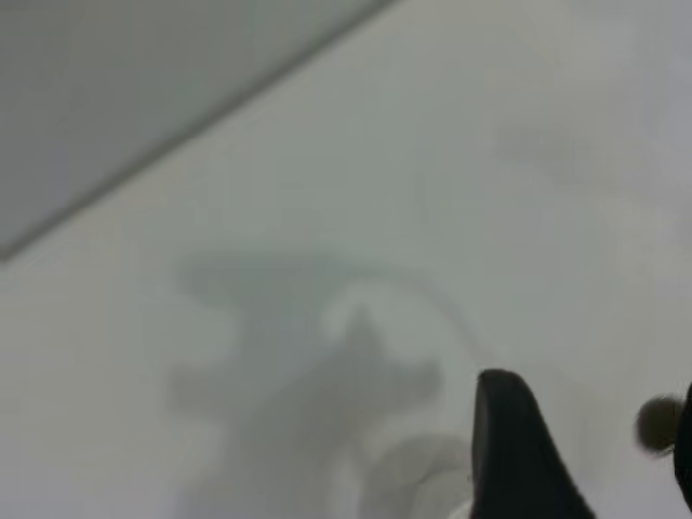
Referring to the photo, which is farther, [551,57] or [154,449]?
[551,57]

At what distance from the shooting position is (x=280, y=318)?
0.416m

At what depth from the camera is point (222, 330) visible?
41.2cm

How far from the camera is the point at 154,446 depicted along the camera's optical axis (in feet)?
1.315

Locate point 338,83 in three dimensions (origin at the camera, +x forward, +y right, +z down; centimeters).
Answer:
(43.8, -0.9, -12.1)

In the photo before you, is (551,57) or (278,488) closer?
(278,488)

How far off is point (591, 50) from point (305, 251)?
23.9 centimetres

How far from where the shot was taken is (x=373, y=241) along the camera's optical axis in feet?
1.401

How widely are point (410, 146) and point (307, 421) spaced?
0.189 meters

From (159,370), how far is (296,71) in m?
0.210

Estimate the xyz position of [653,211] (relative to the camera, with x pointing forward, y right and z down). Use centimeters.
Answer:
(44.5, 20.0, -3.7)

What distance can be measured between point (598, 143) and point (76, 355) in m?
0.361

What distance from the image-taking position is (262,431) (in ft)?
1.322

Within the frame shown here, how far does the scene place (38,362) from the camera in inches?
15.76

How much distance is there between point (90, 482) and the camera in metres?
0.396

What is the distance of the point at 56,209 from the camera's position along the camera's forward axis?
0.413 m

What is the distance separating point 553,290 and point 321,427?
0.173 meters

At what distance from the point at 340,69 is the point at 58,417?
279 mm

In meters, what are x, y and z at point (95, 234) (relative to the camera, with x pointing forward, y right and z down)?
(0.413, -0.159, -0.021)

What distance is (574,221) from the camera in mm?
440
